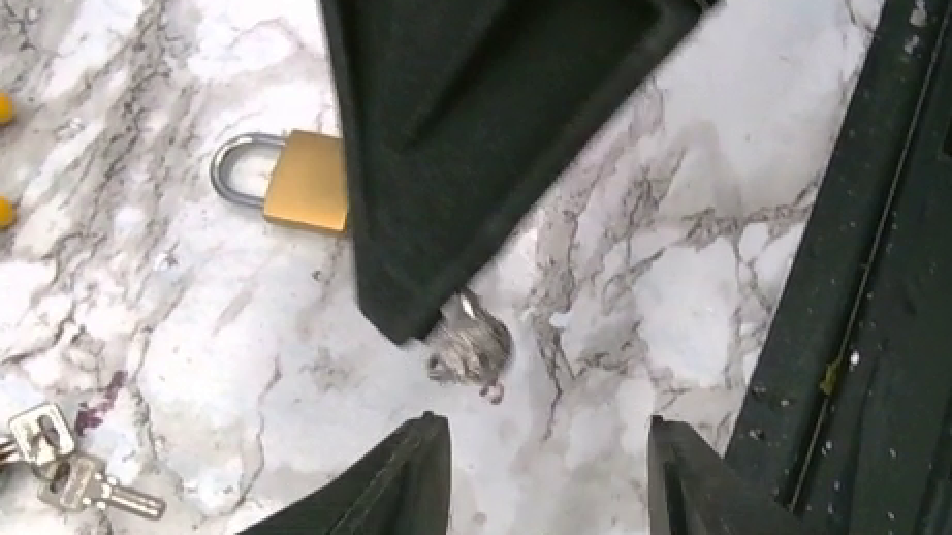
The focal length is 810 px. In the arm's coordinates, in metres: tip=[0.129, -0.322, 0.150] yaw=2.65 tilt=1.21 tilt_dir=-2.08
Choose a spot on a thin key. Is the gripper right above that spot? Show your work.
Thin key: at (38, 441)
Spot straight below the gripper: (546, 522)
Gap right in the picture ≈ -0.168 m
Gap up in the picture ≈ 0.024 m
Picture right, in the arm's axes = (cos(yaw), sin(yaw)) = (cos(2.65), sin(2.65)) = (-0.882, 0.472)
Picture up, in the arm's axes = (-sin(yaw), cos(yaw)) = (-0.472, -0.882)
Move = gap right · picture right + gap up · picture up = -0.168 · (-0.882, 0.472) + 0.024 · (-0.472, -0.882) = (0.137, -0.100) m
New position = tip + move = (0.129, -0.322) + (0.137, -0.100) = (0.266, -0.422) m
Length of the move = √(0.137² + (-0.100)²) = 0.170 m
Lined up (within 0.02 m)? 0.170 ≥ 0.02, so no
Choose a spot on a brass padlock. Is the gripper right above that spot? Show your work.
Brass padlock: at (304, 195)
Spot straight below the gripper: (546, 522)
Gap right in the picture ≈ -0.089 m
Gap up in the picture ≈ 0.113 m
Picture right, in the arm's axes = (cos(yaw), sin(yaw)) = (cos(2.65), sin(2.65)) = (-0.882, 0.472)
Picture up, in the arm's axes = (-sin(yaw), cos(yaw)) = (-0.472, -0.882)
Move = gap right · picture right + gap up · picture up = -0.089 · (-0.882, 0.472) + 0.113 · (-0.472, -0.882) = (0.025, -0.142) m
New position = tip + move = (0.129, -0.322) + (0.025, -0.142) = (0.154, -0.464) m
Length of the move = √(0.025² + (-0.142)²) = 0.144 m
Lined up (within 0.02 m)? 0.144 ≥ 0.02, so no
